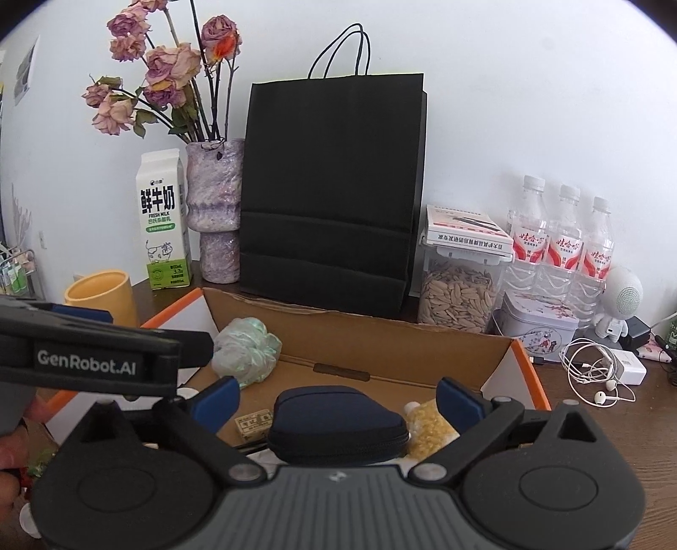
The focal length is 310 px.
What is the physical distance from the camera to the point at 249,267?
1.550 feet

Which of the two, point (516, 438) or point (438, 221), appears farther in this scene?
point (438, 221)

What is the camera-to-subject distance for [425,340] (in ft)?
0.921

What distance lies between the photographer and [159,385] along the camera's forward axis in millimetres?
95

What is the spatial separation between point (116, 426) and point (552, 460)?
10.6cm

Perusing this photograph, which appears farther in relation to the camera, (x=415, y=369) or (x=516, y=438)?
(x=415, y=369)

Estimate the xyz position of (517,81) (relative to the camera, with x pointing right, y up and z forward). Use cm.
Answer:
(26.7, 33.7, 32.7)

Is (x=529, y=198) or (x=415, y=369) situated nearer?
(x=415, y=369)

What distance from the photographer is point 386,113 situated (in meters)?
0.322

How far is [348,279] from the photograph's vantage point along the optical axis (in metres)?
0.423

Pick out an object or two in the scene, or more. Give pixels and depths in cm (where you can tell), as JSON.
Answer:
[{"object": "box", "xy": [432, 342], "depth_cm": 28.0}, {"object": "dark navy zippered pouch", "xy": [339, 425]}]

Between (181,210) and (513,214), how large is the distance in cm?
50.8

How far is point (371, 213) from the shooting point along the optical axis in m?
0.380

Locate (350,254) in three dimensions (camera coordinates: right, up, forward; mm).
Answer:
(14, 68, 411)

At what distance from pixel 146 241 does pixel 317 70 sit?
1.298ft

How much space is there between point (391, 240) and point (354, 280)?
7.5 centimetres

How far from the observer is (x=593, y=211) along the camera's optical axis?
347 millimetres

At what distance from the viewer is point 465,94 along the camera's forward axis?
36.6cm
